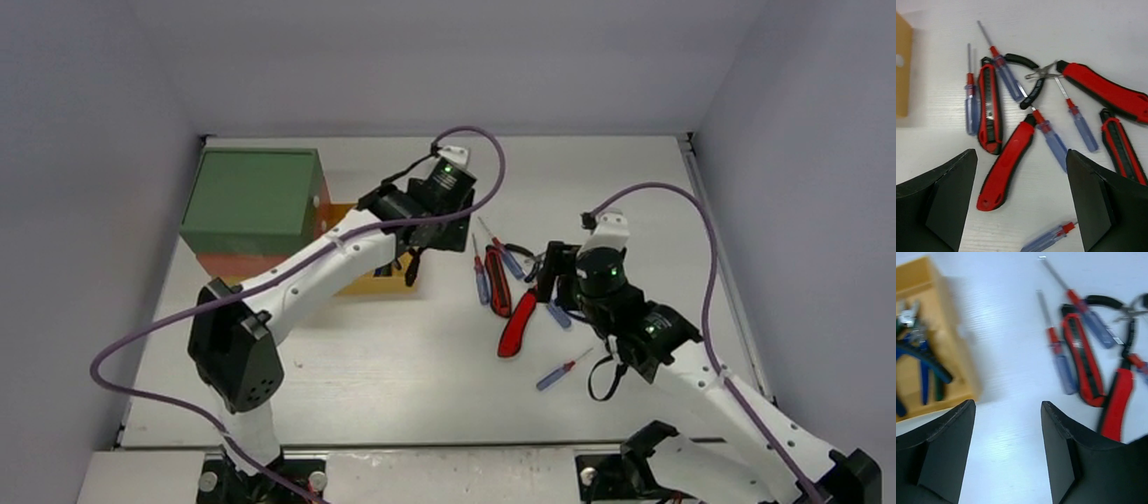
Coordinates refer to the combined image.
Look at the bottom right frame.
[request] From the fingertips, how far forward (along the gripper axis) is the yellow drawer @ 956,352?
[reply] Close to 10 cm.
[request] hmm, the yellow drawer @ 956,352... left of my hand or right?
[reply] Left, that's it.
